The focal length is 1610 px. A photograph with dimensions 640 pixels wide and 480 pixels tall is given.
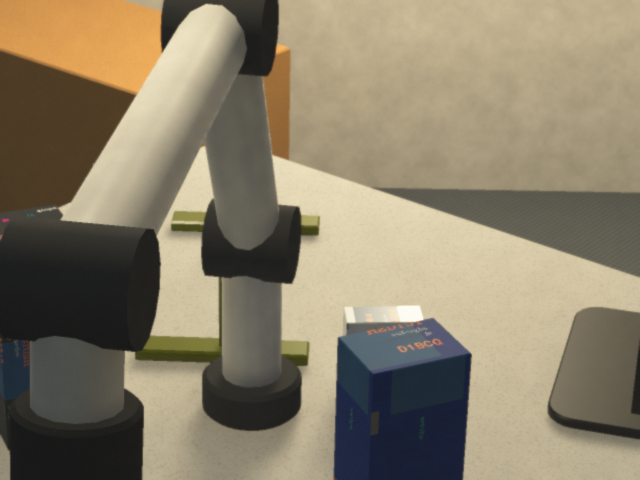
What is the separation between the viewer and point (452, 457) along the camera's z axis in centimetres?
124.2

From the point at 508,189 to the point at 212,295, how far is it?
2654 millimetres

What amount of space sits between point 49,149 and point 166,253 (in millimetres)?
1692

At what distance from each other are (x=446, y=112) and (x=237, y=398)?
109.94 inches

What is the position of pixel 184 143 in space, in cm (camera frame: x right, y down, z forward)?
(-8.2, -5.8, 97.5)

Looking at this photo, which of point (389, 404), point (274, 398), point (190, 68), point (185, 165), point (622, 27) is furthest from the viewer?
point (622, 27)

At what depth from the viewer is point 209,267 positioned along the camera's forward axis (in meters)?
1.336

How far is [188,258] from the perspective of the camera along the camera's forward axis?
1.687m

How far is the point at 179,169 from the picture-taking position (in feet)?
3.151

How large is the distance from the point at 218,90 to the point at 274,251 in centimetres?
28.8

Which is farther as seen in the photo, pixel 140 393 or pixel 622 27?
pixel 622 27

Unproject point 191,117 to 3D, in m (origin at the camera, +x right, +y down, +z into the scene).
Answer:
(-0.080, -0.076, 0.999)

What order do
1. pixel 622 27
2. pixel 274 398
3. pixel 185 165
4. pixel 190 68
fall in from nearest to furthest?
pixel 185 165
pixel 190 68
pixel 274 398
pixel 622 27

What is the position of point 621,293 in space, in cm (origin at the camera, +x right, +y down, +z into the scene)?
(30.6, 5.4, 163.5)

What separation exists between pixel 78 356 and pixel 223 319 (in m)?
0.535

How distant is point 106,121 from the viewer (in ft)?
10.456

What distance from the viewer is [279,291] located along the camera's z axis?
136.3cm

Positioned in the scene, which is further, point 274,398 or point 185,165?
point 274,398

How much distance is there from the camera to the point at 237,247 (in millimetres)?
1322

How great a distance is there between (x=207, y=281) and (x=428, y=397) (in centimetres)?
48.2

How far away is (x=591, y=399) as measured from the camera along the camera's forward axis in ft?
4.684

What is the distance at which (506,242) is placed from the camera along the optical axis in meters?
1.737

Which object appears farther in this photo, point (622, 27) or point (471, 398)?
point (622, 27)
